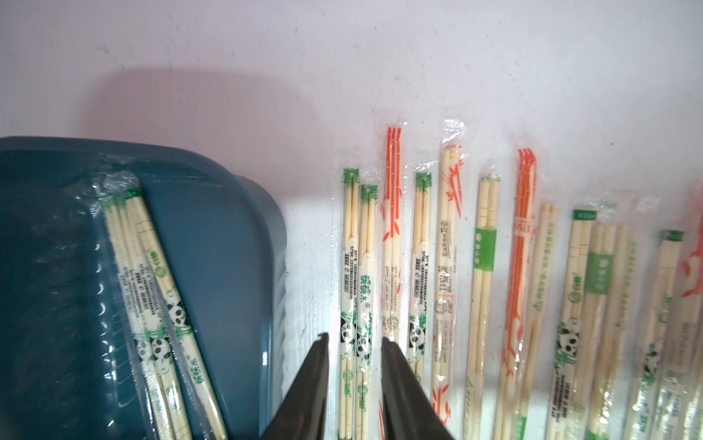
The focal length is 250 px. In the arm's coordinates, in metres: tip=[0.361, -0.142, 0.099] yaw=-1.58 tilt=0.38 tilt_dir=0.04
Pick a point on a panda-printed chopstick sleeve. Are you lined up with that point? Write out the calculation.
Panda-printed chopstick sleeve: at (366, 289)
Where the gripper would land: (353, 281)
Offset right in the image ≈ 0.010 m
Offset up in the image ≈ -0.006 m
Image right, in the arm's axes = (cos(yaw), sin(yaw)) = (cos(-1.58), sin(-1.58)) = (-0.009, -1.000)
Image up, in the arm's axes = (-sin(yaw), cos(yaw)) = (1.000, -0.009)
Move = offset right * image right + offset up * image up = 0.010 * (-0.009, -1.000) + (-0.006) * (1.000, -0.009) = (-0.006, -0.010) m
New position = tip + move = (0.361, -0.142) + (-0.006, -0.010) = (0.355, -0.152) m
Length of the move = sqrt((-0.006)^2 + (-0.010)^2) = 0.012 m
Lined up (within 0.02 m)? 0.012 < 0.02, so yes
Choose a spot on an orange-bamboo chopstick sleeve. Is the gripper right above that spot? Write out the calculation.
Orange-bamboo chopstick sleeve: at (445, 281)
Where the gripper would land: (353, 281)
Offset right in the image ≈ 0.064 m
Offset up in the image ≈ 0.001 m
Image right, in the arm's axes = (cos(yaw), sin(yaw)) = (cos(-1.58), sin(-1.58)) = (-0.009, -1.000)
Image up, in the arm's axes = (-sin(yaw), cos(yaw)) = (1.000, -0.009)
Move = offset right * image right + offset up * image up = 0.064 * (-0.009, -1.000) + 0.001 * (1.000, -0.009) = (0.000, -0.064) m
New position = tip + move = (0.361, -0.142) + (0.000, -0.064) = (0.361, -0.206) m
Length of the move = sqrt(0.000^2 + (-0.064)^2) = 0.064 m
Lined up (within 0.02 m)? 0.064 >= 0.02, so no
